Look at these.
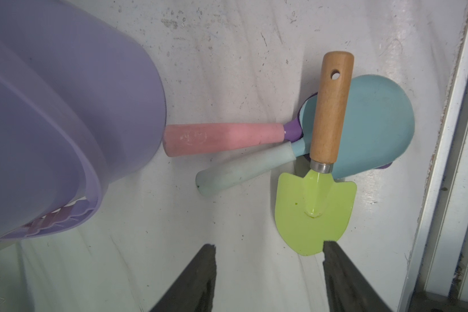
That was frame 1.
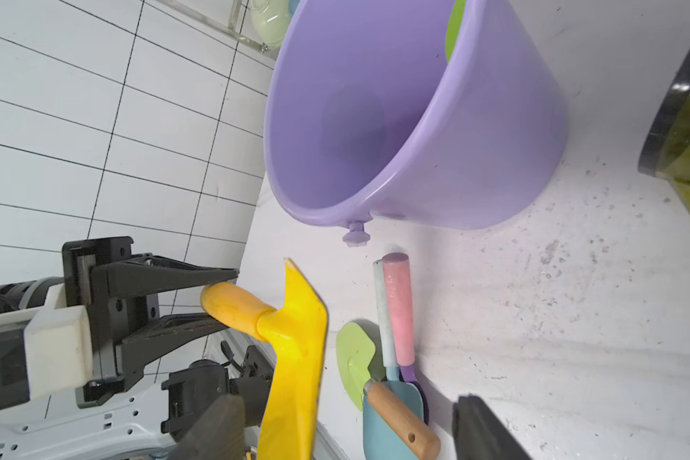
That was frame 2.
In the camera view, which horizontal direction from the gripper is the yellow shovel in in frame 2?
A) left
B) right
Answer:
A
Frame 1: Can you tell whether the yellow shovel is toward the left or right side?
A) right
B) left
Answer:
A
